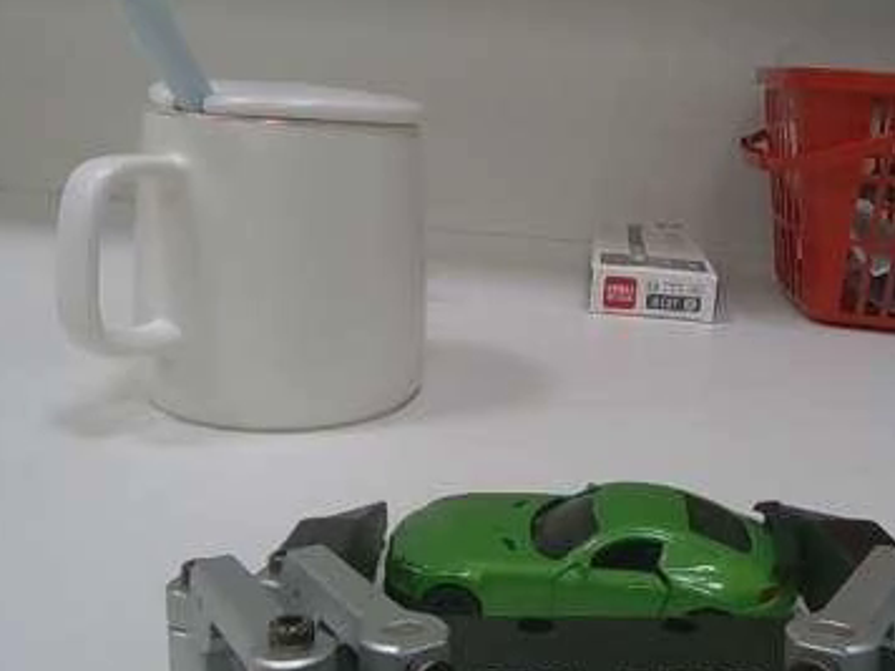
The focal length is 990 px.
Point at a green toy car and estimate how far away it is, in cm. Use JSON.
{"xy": [612, 549], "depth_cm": 18.4}
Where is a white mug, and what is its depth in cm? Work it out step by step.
Pixel: (282, 197)
Edge pixels: (59, 256), (421, 256)
Size in pixels = 421 - 59 = 362 px
True size ≈ 10.3 cm
Distance from the camera = focal length · true size / size in pixels = 990 · 10.3 / 362 = 28.2 cm
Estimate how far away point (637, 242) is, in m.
0.510
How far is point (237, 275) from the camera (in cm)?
27.1
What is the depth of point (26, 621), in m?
0.185
